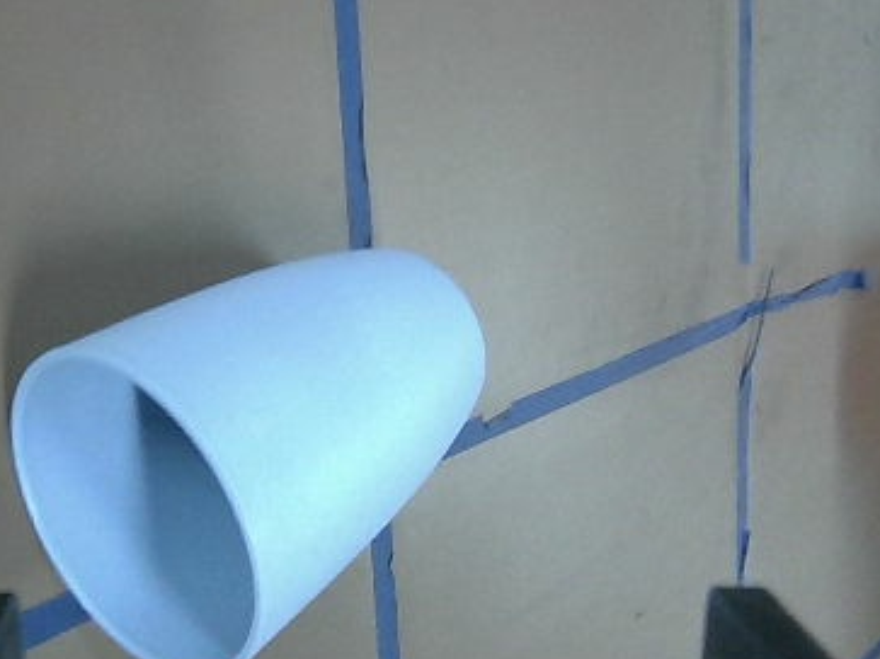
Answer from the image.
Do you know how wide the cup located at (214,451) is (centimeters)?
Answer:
7.3 centimeters
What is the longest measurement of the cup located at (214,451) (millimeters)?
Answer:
118 millimeters
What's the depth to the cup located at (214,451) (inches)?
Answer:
8.7 inches
